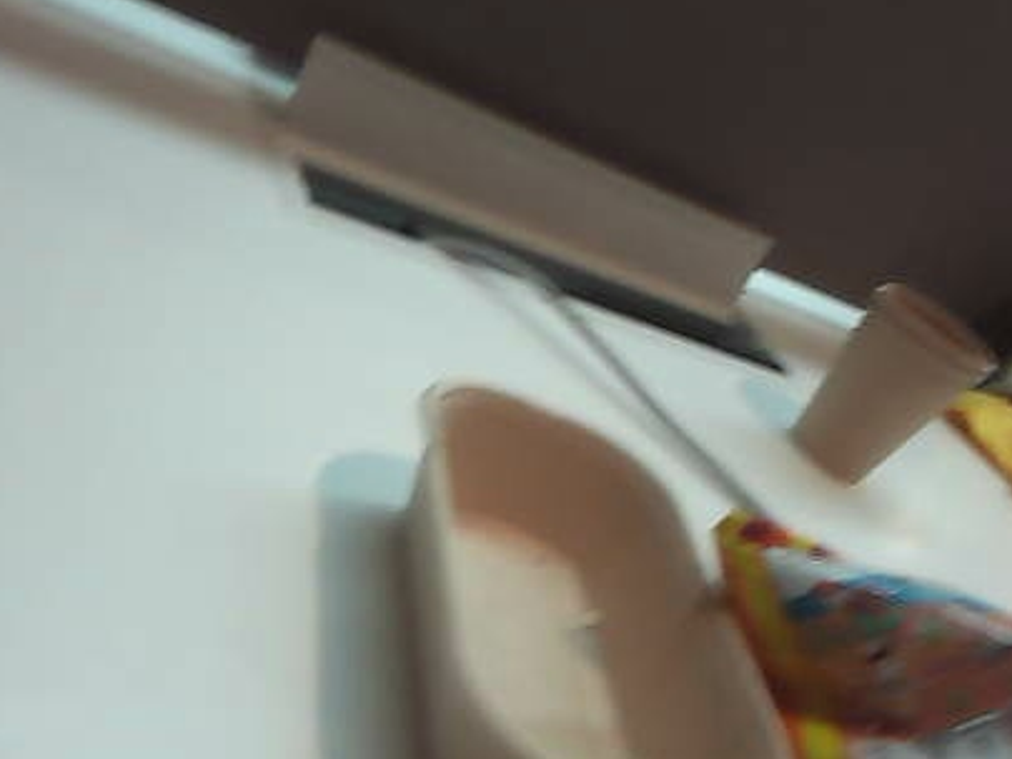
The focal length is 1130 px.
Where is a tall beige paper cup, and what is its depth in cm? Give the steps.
Pixel: (903, 366)
Opposite edges: (810, 453), (950, 313)
Span in pixels = sqrt((950 - 810)^2 + (453 - 313)^2) = 198 px
Real span ≈ 11.8 cm
Depth = focal length * real span / span in pixels = 1130 * 11.8 / 198 = 67.3 cm
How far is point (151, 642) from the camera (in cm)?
31.2
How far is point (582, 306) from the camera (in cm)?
69.3
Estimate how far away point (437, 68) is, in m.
0.70
